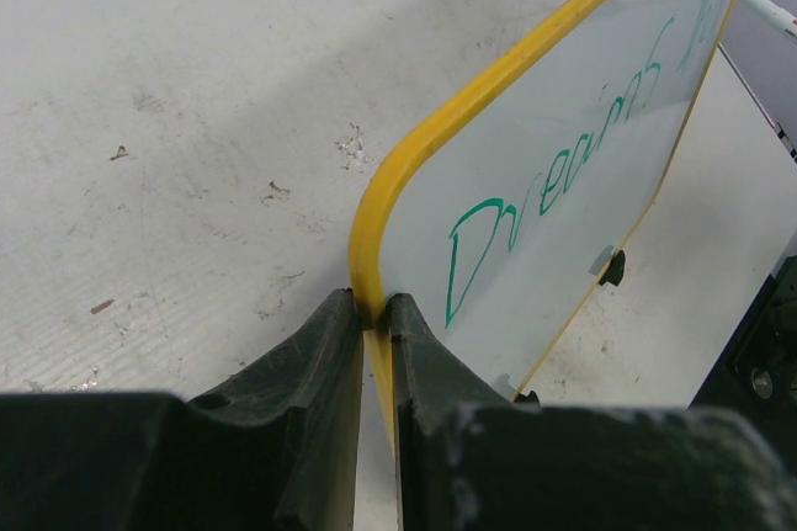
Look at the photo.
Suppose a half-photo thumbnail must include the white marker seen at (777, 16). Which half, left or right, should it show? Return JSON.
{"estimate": "right"}
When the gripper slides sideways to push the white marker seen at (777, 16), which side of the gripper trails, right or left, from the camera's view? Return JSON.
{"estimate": "left"}
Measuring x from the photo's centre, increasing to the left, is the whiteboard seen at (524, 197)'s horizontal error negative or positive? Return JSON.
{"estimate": "negative"}
